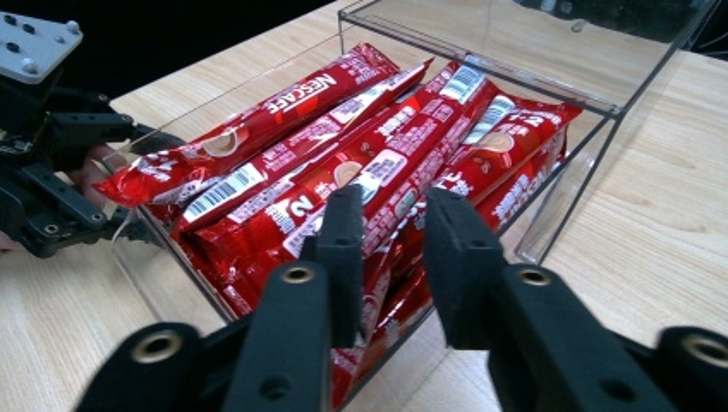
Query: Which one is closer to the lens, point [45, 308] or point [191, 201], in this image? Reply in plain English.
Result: Closer: point [191, 201]
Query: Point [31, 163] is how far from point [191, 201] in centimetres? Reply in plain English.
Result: Close to 13.2 cm.
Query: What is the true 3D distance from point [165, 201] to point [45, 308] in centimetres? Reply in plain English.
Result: Estimated: 15.6 cm.
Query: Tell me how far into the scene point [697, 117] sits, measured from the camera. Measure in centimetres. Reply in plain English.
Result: Depth: 30.6 cm.
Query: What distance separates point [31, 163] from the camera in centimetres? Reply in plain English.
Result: The camera is 20.7 cm from point [31, 163].
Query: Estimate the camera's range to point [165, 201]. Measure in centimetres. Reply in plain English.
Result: The camera is 14.1 cm from point [165, 201].
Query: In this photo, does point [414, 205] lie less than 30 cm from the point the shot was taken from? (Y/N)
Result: Y
